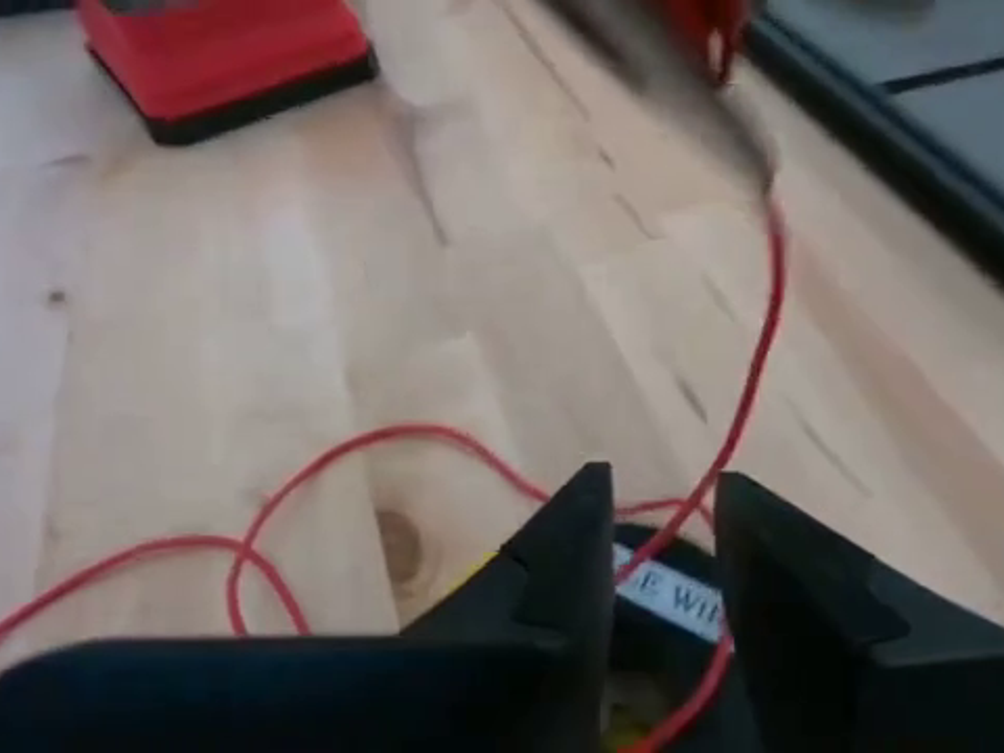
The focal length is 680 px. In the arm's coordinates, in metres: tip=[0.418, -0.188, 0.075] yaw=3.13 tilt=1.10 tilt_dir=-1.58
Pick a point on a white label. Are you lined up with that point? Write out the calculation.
White label: pixel (676, 597)
Where the gripper would land if lowered vertically: (658, 600)
Offset right in the image ≈ 0.004 m
Offset up in the image ≈ 0.001 m
Image right, in the arm's axes = (cos(yaw), sin(yaw)) = (cos(3.13), sin(3.13)) = (-1.000, 0.012)
Image up, in the arm's axes = (-sin(yaw), cos(yaw)) = (-0.012, -1.000)
Move = offset right * image right + offset up * image up = 0.004 * (-1.000, 0.012) + 0.001 * (-0.012, -1.000) = (-0.004, -0.001) m
Goal = tip + move = (0.418, -0.188) + (-0.004, -0.001) = (0.414, -0.189) m
Length of the move = sqrt((-0.004)^2 + (-0.001)^2) = 0.004 m
Lined up (within 0.02 m)? 0.004 < 0.02, so yes
